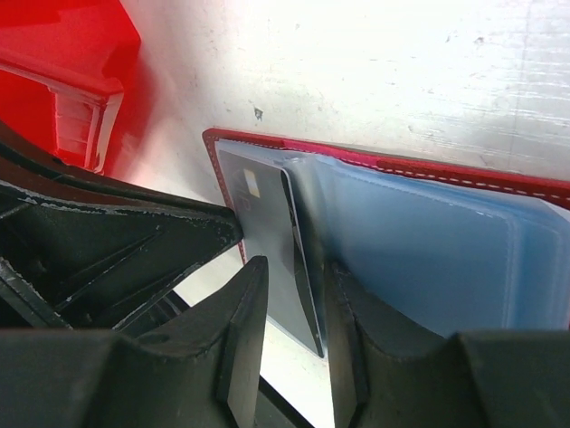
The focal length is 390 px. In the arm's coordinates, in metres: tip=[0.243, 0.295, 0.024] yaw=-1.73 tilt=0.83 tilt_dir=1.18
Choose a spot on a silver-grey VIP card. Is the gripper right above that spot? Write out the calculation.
Silver-grey VIP card: pixel (258, 183)
Going straight down, the gripper lands at: (304, 257)
Offset right in the picture: about -0.028 m
Offset up in the picture: about 0.020 m
Picture right, in the arm's axes = (cos(yaw), sin(yaw)) = (cos(-1.73), sin(-1.73)) = (-0.159, -0.987)
Picture up, in the arm's axes = (-sin(yaw), cos(yaw)) = (0.987, -0.159)
Move = offset right * picture right + offset up * picture up = -0.028 * (-0.159, -0.987) + 0.020 * (0.987, -0.159) = (0.024, 0.024) m
Target = tip + move = (0.243, 0.295) + (0.024, 0.024) = (0.267, 0.319) m
Distance to move = sqrt(0.024^2 + 0.024^2) = 0.034 m
Lined up (within 0.02 m)? 0.034 >= 0.02, so no
